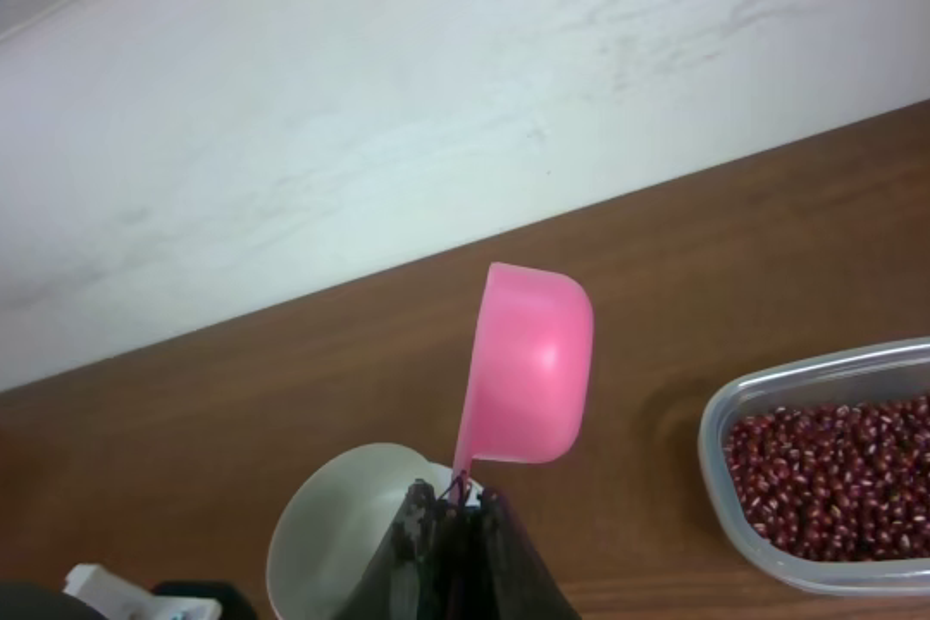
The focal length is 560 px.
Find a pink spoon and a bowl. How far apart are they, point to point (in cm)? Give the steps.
Pink spoon: at (534, 326), depth ≈ 11.0 cm
Bowl: at (891, 371), depth ≈ 29.9 cm
Gap in the image plane ≈ 21.7 cm
Depth gap = 29.9 − 11.0 = 18.9 cm
Distance = √(gap in the image plane² + depth gap²) = √(21.7² + 18.9²) = 28.8 cm
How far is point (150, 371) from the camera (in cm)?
72.4
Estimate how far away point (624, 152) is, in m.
0.56
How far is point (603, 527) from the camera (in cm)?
36.4
